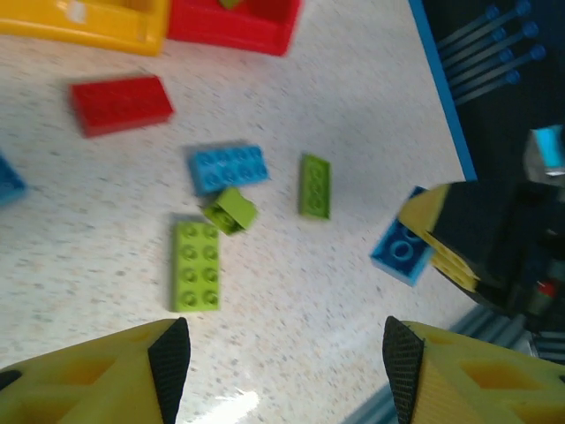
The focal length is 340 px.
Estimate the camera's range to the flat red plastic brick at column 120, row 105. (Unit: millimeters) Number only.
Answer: 238
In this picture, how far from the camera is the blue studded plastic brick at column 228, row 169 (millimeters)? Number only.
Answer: 278
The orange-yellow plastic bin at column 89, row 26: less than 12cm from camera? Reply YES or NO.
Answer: NO
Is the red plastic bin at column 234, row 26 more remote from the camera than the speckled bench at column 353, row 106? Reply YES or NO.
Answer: NO
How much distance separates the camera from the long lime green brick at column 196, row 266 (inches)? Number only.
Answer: 9.7
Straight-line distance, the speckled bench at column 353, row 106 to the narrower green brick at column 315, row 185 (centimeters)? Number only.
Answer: 14.3
